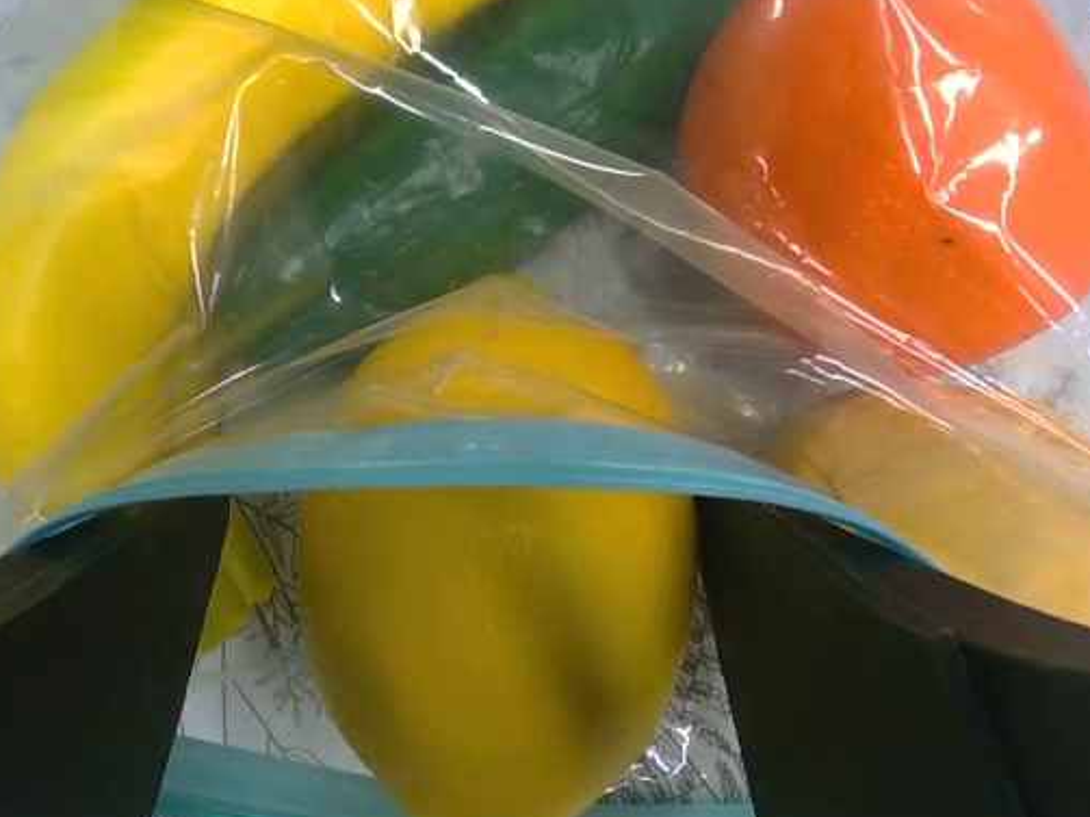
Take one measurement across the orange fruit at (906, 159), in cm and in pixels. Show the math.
True size ≈ 5.7 cm
Opposite edges: (811, 277), (1034, 3)
Size in the image = √((1034 − 811)² + (277 − 3)²) = 353 px
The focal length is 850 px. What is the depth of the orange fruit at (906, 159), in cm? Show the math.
Depth = focal length × true size ÷ size in the image = 850 × 5.7 ÷ 353 = 13.7 cm
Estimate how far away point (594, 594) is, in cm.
12.4
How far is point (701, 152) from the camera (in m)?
0.157
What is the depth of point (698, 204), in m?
0.159
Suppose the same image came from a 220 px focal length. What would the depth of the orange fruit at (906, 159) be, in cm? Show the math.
Depth = focal length × true size ÷ size in the image = 220 × 5.7 ÷ 353 = 3.6 cm
